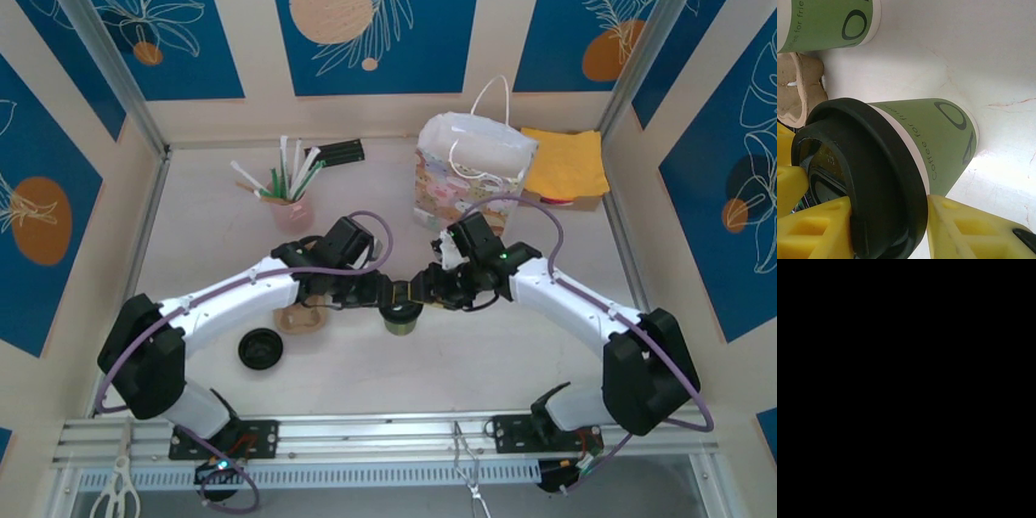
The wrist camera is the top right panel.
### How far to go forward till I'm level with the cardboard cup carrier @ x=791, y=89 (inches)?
Something like 9.2 in.

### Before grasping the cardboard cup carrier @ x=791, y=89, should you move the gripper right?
no

